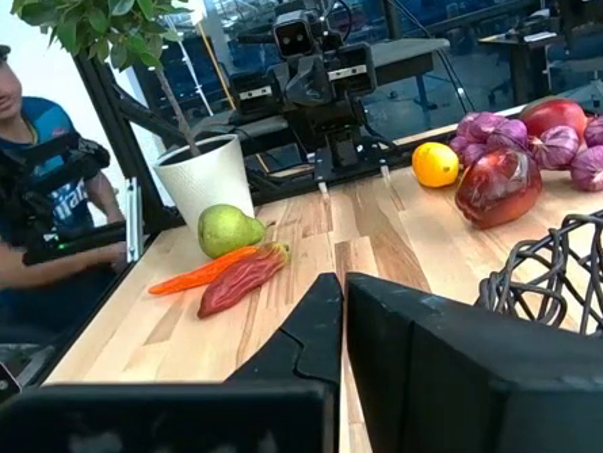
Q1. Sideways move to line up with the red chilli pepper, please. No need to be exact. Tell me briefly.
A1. 67 mm left to line up with the red chilli pepper.

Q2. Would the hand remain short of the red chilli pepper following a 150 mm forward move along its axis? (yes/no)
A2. Yes.

